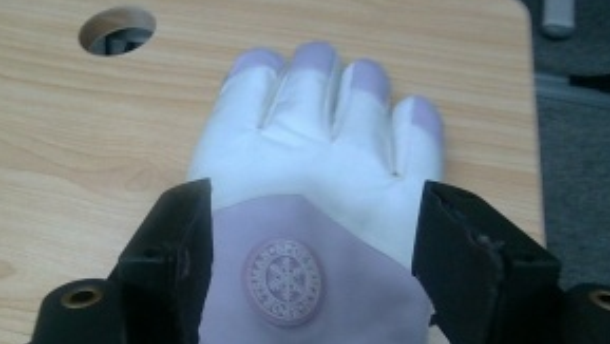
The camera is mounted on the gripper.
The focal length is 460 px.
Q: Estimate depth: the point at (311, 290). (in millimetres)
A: 164 millimetres.
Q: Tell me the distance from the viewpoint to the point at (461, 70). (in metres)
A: 0.272 metres.
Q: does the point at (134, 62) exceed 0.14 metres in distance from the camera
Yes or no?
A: Yes.
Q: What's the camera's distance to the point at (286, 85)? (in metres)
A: 0.215 metres.
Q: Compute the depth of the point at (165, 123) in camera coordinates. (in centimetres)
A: 24.6 centimetres.
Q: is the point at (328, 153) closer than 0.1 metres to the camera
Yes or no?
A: No.
